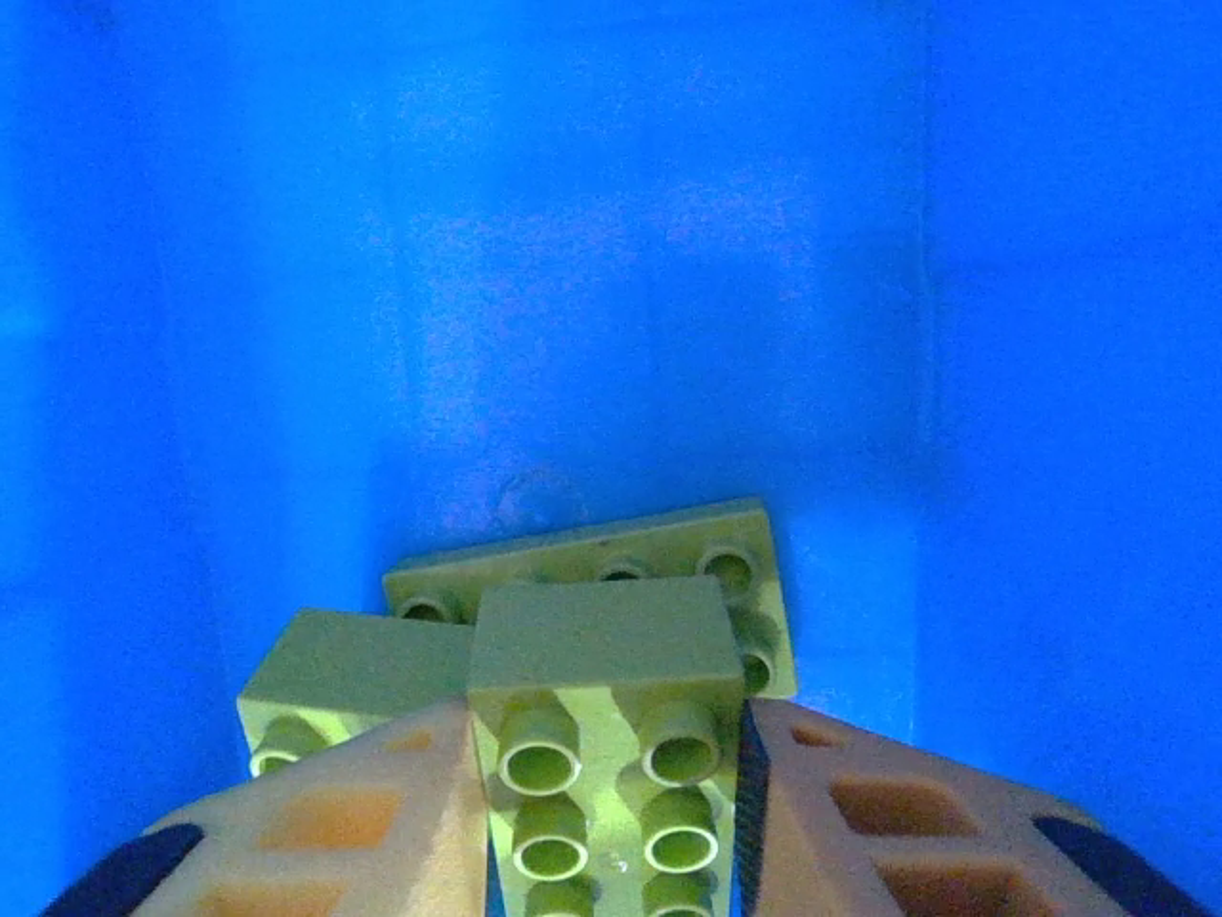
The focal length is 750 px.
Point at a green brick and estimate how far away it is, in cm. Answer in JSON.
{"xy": [340, 673], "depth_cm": 10.7}
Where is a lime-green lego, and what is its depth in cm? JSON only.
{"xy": [604, 686], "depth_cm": 8.1}
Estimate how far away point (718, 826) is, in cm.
9.0
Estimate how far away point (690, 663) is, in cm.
8.3
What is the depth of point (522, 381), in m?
0.12
